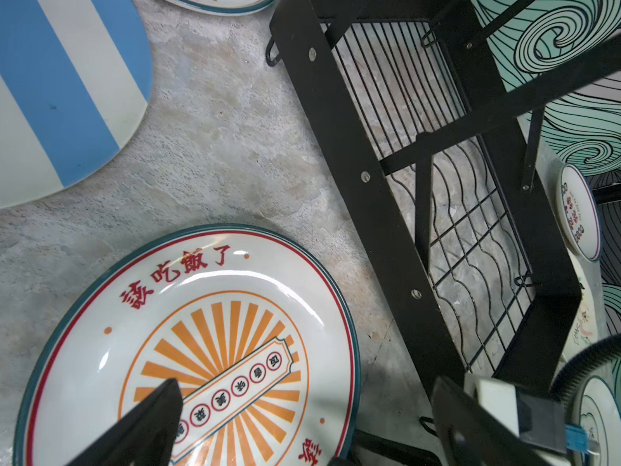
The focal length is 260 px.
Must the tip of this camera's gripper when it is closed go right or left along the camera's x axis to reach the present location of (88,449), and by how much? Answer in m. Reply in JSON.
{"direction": "left", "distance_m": 0.051}

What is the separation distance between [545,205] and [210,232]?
423mm

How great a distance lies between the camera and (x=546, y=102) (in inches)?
4.74

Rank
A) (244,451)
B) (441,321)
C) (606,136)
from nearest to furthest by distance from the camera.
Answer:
(244,451), (441,321), (606,136)

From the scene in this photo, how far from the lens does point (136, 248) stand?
6.71 inches

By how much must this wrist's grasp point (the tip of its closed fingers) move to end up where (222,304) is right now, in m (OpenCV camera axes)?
(-0.061, -0.005, 0.094)

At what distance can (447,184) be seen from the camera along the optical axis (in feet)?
1.185

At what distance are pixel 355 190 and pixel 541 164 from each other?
562 mm

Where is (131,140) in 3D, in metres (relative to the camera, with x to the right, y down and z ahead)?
(-0.123, -0.059, 0.180)

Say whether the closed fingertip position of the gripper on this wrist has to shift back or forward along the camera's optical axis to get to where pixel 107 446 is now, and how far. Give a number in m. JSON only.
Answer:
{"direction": "back", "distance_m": 0.031}

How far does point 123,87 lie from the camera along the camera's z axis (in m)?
0.179

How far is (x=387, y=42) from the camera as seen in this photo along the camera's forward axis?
0.340 m

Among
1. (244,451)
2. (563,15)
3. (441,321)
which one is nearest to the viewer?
(244,451)

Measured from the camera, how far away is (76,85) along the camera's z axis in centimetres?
16.7

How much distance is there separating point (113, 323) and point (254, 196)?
0.123 meters

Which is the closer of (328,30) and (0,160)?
(0,160)

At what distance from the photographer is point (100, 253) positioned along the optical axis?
6.32 inches

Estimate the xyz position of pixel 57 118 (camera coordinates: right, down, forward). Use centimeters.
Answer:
(-15.3, -6.5, 15.8)

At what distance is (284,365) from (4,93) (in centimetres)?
23.9

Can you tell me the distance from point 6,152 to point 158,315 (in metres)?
0.119

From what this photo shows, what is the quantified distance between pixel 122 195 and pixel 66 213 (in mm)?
30

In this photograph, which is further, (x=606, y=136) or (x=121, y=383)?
(x=606, y=136)

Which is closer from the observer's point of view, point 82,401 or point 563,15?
point 82,401

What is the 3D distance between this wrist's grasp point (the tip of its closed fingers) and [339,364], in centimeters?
13.3

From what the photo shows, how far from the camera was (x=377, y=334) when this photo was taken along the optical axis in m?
0.256

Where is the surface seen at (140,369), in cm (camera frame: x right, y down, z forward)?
(-10.3, 7.7, 15.5)

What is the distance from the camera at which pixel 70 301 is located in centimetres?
14.9
